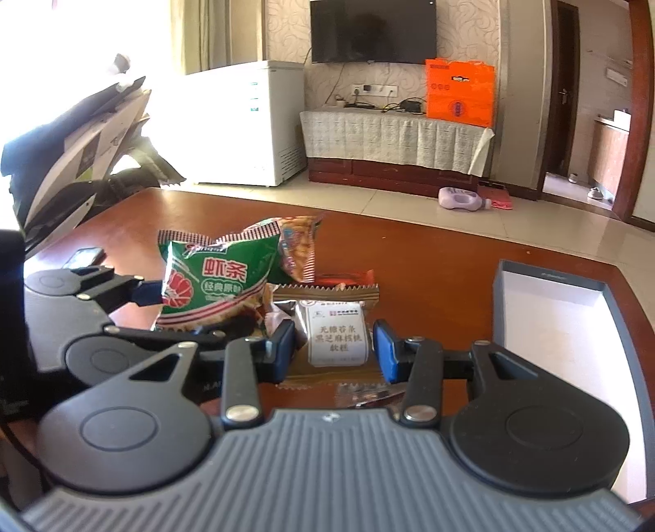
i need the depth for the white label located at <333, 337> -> 0.12m.
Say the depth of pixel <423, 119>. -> 1.61m.
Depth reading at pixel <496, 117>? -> 1.71m.
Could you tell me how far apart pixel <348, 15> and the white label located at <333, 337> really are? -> 2.28m.
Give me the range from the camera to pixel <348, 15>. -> 1.65m.
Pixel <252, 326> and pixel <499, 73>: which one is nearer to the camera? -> Pixel <252, 326>.
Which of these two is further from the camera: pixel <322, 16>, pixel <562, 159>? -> Pixel <562, 159>.
